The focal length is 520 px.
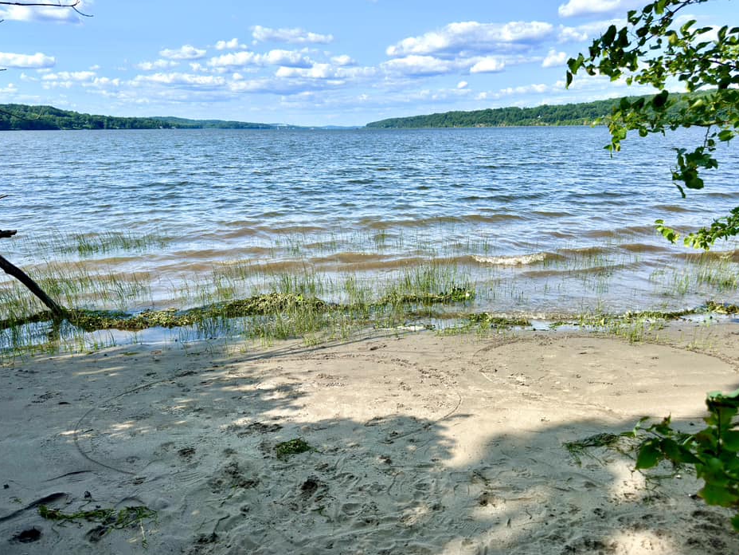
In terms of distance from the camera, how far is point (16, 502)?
4083mm

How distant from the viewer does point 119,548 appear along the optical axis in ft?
12.0

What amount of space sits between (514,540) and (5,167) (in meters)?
50.7

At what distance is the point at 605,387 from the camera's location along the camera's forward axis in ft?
20.8

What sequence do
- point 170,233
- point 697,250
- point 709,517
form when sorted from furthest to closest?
point 170,233 > point 697,250 > point 709,517

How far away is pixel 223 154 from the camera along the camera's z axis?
6162 cm

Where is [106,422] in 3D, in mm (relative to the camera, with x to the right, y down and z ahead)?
(-2835, 1557, 5538)

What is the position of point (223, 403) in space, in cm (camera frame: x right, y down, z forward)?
(-170, 147, 599)

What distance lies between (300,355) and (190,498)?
3.88 metres

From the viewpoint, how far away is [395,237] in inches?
696

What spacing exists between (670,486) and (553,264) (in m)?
10.7

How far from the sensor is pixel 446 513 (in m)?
3.93

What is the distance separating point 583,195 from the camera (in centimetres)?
2605

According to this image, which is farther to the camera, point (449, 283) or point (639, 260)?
point (639, 260)

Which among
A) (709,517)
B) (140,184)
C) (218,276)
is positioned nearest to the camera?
(709,517)

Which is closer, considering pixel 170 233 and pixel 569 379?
pixel 569 379

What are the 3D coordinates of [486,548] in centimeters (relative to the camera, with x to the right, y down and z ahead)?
(81, 187, 358)

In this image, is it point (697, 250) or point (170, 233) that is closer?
point (697, 250)

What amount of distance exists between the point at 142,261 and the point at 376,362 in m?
10.1

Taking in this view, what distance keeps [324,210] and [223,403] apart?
1709 cm

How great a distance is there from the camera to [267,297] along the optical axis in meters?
10.7

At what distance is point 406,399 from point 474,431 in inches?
43.3

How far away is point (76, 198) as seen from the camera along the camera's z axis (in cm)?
2628
